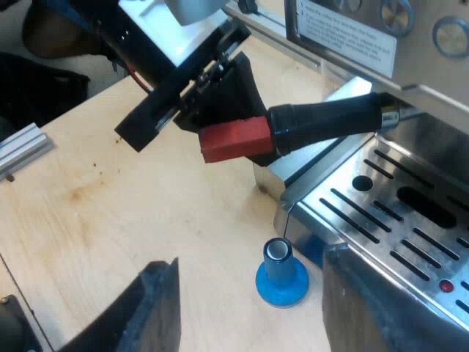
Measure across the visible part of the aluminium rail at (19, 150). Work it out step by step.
True size ~ 4.4 cm
Opposite edges: (10, 136), (28, 163)
Size in the image = sqrt((28 - 10)**2 + (163 - 136)**2) = 32 px
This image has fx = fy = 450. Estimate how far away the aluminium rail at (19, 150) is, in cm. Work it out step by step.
Distance = focal length * true size / size in the image = 450 * 4.4 / 32 = 61.9 cm
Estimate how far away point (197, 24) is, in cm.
28.9
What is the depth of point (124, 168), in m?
0.55
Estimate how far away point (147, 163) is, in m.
0.55
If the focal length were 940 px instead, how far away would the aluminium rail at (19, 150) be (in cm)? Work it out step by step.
Distance = focal length * true size / size in the image = 940 * 4.4 / 32 = 129.2 cm
